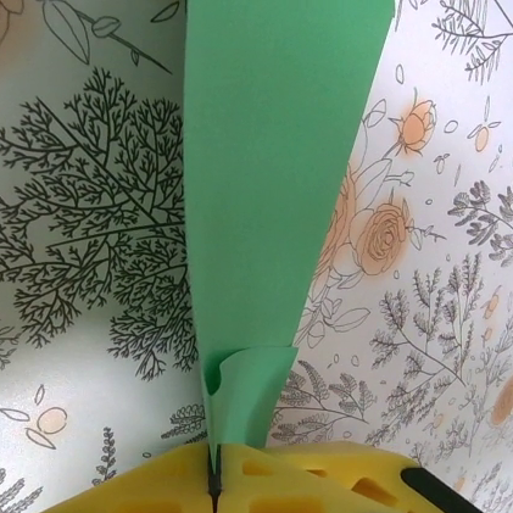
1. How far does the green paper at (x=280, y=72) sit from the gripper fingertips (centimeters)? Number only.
8.9
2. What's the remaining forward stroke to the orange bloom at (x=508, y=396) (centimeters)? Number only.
18.6
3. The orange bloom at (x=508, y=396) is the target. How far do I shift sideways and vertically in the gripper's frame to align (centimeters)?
20.2 to the right, 12.9 down
